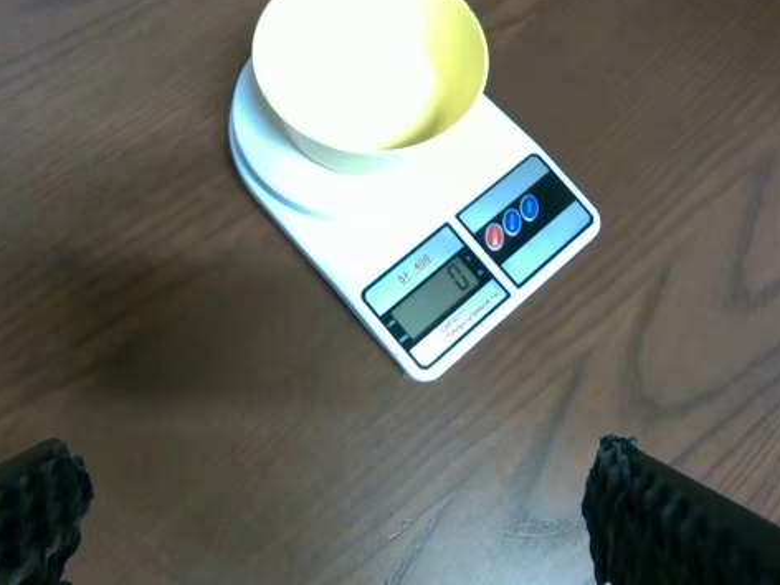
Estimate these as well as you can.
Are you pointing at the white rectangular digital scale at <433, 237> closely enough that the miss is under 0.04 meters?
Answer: no
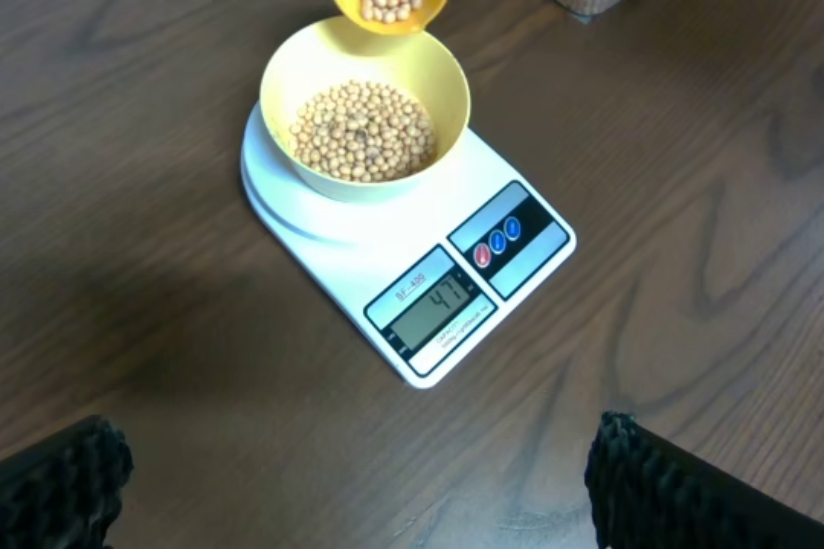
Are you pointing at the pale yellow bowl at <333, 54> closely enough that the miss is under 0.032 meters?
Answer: no
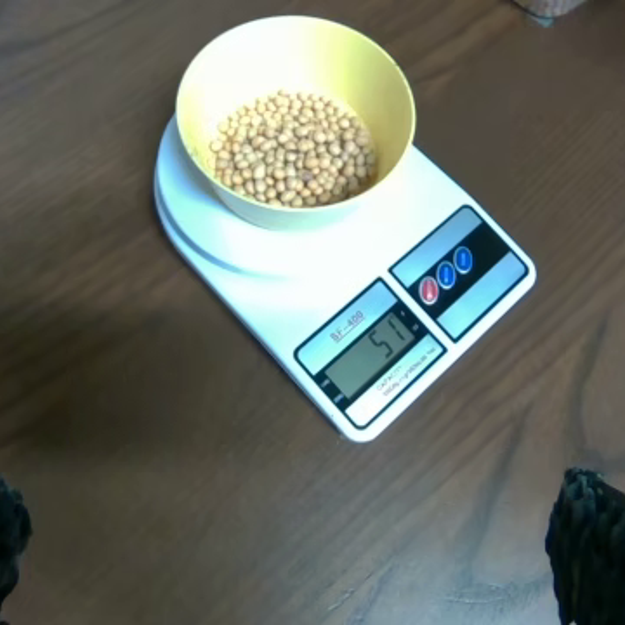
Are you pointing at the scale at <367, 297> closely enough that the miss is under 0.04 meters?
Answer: no
